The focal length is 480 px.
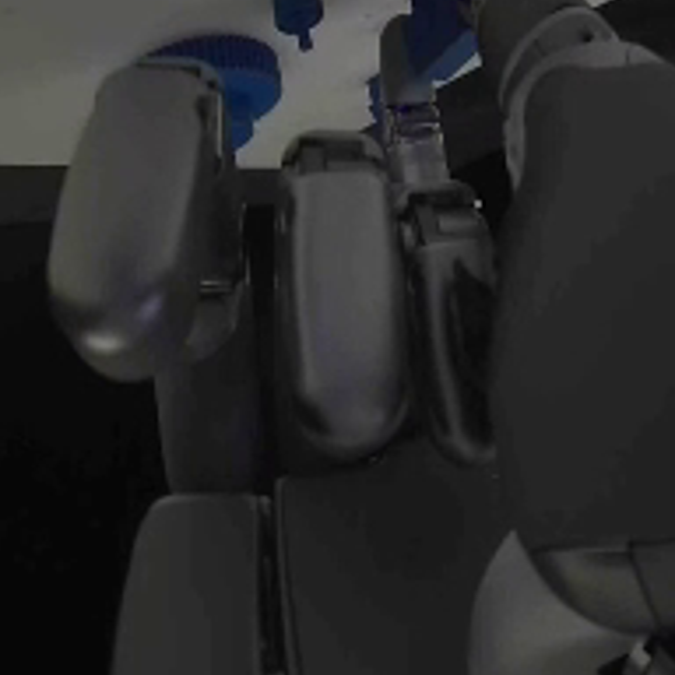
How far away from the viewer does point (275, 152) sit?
0.905 ft

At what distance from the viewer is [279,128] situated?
0.241 metres

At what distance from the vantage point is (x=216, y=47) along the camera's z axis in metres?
0.143

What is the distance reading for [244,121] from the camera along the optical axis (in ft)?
0.573

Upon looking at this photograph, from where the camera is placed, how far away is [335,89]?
215 mm

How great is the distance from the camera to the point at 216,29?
0.453ft

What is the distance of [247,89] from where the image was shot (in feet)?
0.530
